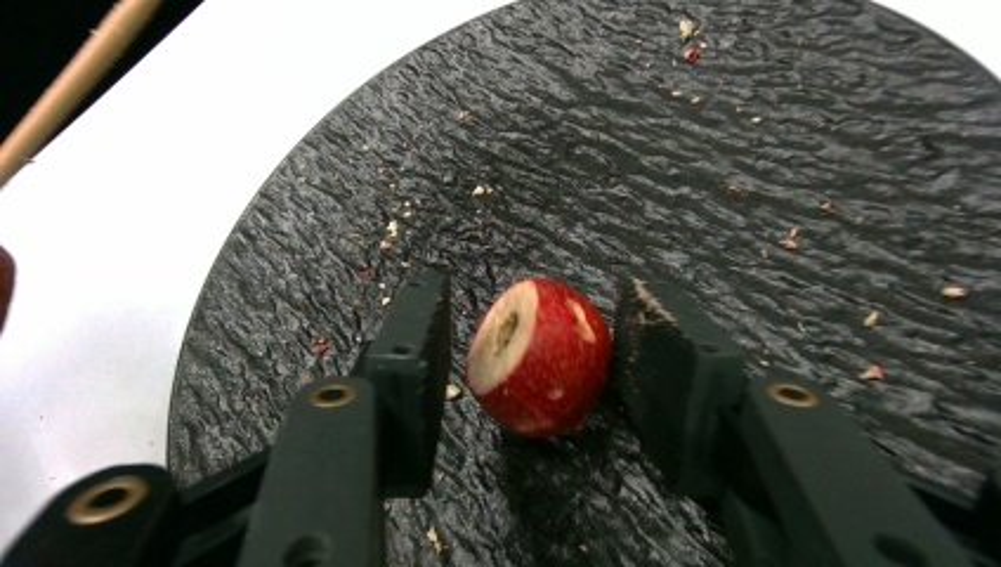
Q: Confirm or deny: the fruit seen at <539, 350> is wider than 1.4 centimetres. Yes or no?
A: yes
Q: Which one is less deep in the scene, the black textured plate or the fruit seen at <539, 350>? Reply in plain English.
A: The closer one is the fruit.
